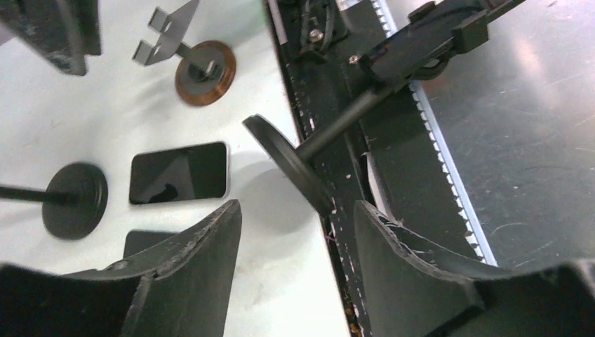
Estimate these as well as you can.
Does the phone located at <178, 175> stretch wider than 0.044 m?
(A) Yes
(B) No

(A)

What's the range from the camera to the phone located at <178, 175>?
(A) 0.376 m
(B) 0.546 m

(A)

